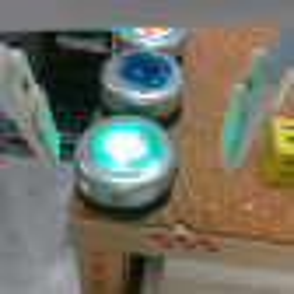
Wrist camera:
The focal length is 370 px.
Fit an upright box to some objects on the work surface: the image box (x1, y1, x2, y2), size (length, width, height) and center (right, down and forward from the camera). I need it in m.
round silver push light: [74, 116, 175, 217], [0.063, 0.058, 0.040], [-0.015, 0.015, 0.247] m

